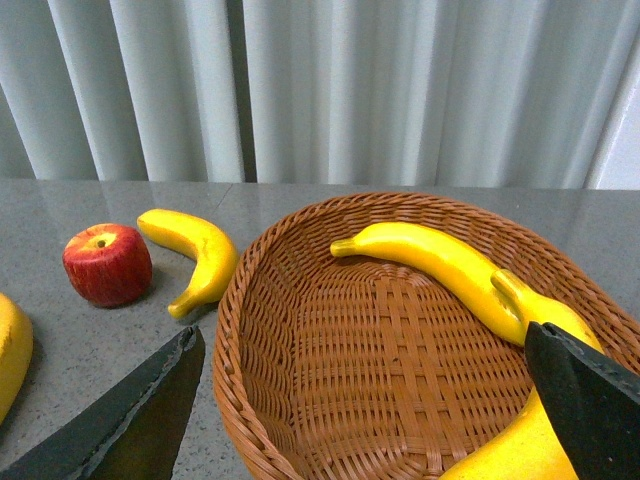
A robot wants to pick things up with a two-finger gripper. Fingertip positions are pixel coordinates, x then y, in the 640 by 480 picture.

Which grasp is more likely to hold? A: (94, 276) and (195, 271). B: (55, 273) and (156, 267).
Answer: B

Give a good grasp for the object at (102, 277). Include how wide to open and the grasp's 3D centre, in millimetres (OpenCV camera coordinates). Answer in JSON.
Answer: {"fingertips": [[59, 276], [158, 257]], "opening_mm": 82, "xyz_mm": [-190, 20, 357]}

